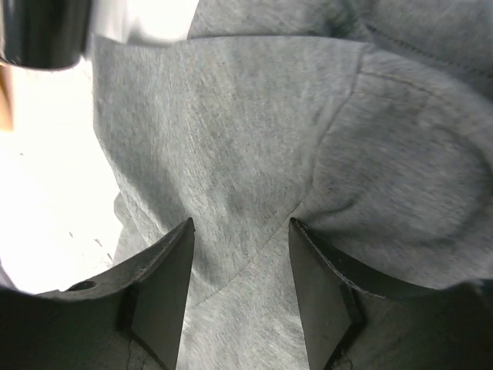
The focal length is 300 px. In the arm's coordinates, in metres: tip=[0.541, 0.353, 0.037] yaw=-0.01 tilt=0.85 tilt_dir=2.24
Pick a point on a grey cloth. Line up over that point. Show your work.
Grey cloth: pixel (242, 134)
Where the gripper would land: (253, 221)
Gap right in the image ≈ -0.004 m
Gap up in the image ≈ 0.045 m
Image right, in the arm's axes = (cos(yaw), sin(yaw)) = (cos(-0.01), sin(-0.01)) = (1.000, -0.010)
Image up, in the arm's axes = (-sin(yaw), cos(yaw)) = (0.010, 1.000)
Move = gap right * image right + gap up * image up = -0.004 * (1.000, -0.010) + 0.045 * (0.010, 1.000) = (-0.004, 0.045) m
Goal = tip + move = (0.541, 0.353) + (-0.004, 0.045) = (0.537, 0.398) m
Distance to move = sqrt((-0.004)^2 + 0.045^2) = 0.045 m
Lined up before the move (within 0.02 m)? 0.045 >= 0.02, so no
